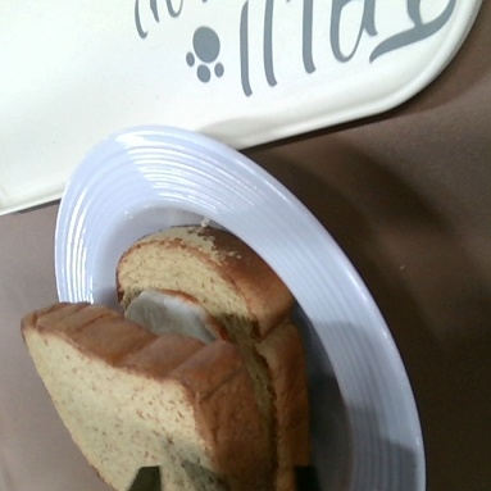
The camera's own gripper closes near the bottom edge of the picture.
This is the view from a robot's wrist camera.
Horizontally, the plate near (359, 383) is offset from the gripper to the right.
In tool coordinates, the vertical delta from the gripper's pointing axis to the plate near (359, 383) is 3.7 cm up.
